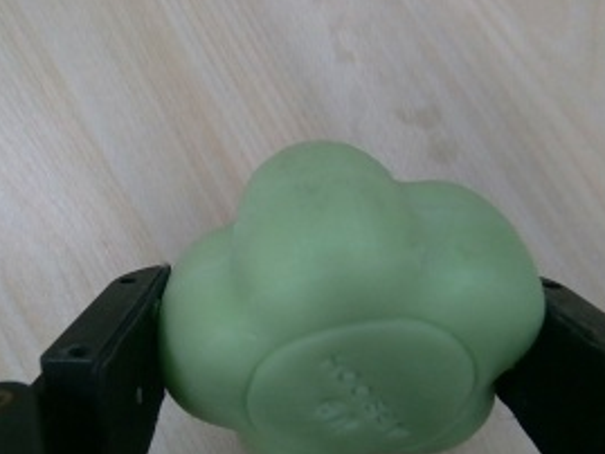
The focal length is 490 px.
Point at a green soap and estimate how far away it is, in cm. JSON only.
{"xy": [354, 304], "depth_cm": 6.5}
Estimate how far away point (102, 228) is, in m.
0.130
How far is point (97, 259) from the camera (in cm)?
12.9
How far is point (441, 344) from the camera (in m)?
0.070
